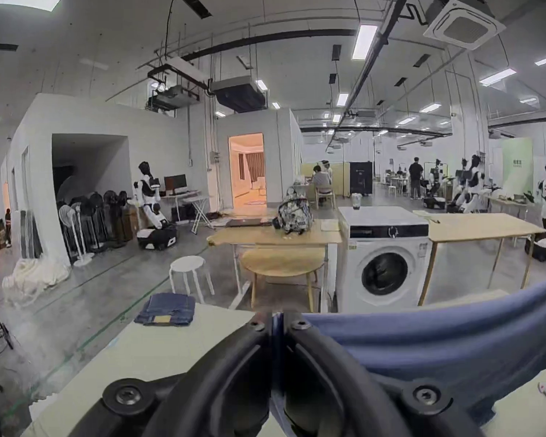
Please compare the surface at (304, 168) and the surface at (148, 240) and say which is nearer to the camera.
the surface at (148, 240)
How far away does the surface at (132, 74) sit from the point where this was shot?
I'd estimate 387 centimeters.
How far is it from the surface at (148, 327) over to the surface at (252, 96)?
552 centimeters
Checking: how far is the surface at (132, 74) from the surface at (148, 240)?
Approximately 467 centimeters.
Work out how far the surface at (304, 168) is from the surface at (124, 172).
I'd say 589 centimeters.
